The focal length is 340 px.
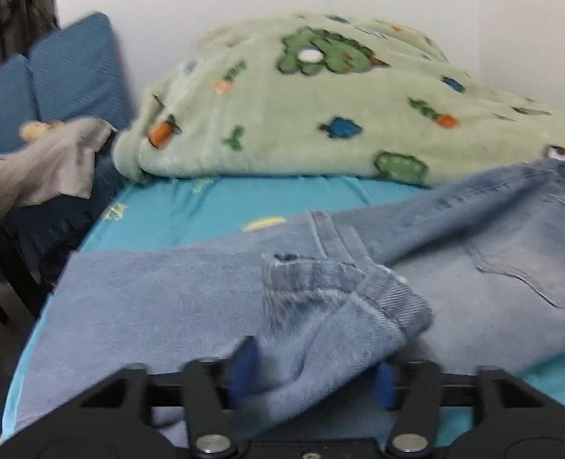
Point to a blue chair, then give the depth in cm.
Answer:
(67, 72), 84.5 cm

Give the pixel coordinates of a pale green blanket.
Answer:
(349,108)

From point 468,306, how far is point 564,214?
0.176 m

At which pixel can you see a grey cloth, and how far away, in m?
(49, 171), 0.640 m

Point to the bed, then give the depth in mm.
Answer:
[179,211], 445 mm

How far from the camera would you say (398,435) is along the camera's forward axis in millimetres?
56

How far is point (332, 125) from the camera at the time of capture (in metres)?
0.454

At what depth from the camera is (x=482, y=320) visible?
16.4 centimetres

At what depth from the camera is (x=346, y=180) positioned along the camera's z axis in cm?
42.4

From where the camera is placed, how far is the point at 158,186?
531mm

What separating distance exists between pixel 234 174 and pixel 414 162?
0.259 metres

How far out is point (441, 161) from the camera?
1.322 ft

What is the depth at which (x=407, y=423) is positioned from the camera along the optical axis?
6.0cm

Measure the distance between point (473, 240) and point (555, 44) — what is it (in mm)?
764

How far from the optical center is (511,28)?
687 mm

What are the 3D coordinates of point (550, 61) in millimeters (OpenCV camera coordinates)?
(677, -475, 575)

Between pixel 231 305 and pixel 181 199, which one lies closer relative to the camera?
pixel 231 305

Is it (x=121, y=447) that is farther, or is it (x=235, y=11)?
(x=235, y=11)

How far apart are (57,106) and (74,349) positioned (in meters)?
1.062

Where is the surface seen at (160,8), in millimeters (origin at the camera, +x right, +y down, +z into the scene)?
(-402, -716, 844)

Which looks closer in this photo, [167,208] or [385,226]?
[385,226]

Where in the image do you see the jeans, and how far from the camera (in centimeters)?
[506, 265], 20.4 centimeters
